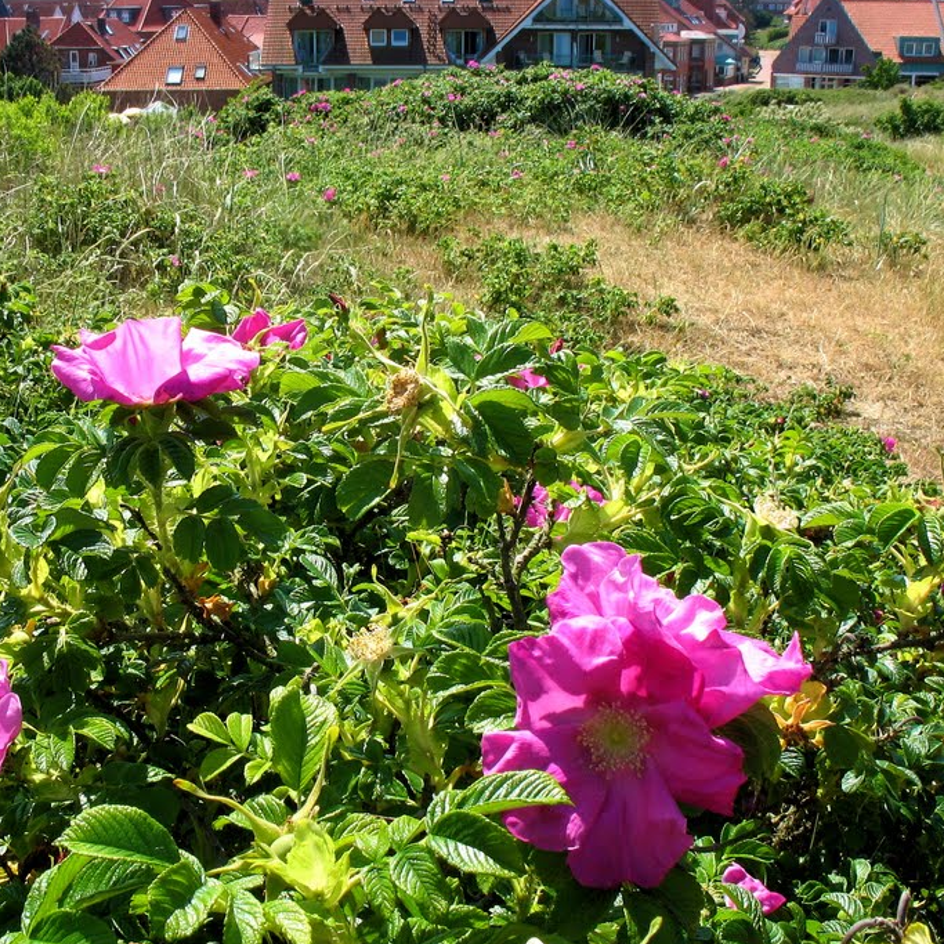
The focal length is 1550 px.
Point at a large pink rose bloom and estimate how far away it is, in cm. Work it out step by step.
Position in the image: (628, 718)
Edges: (599, 885), (653, 582)
Size in pixels = √((653 - 599)² + (885 - 582)²) = 308 px
Real size ≈ 8.6 cm
Distance from the camera = focal length · real size / size in pixels = 1550 · 8.6 / 308 = 43.3 cm
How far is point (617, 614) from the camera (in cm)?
43.4
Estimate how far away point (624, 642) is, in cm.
43.3
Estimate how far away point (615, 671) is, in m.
0.43
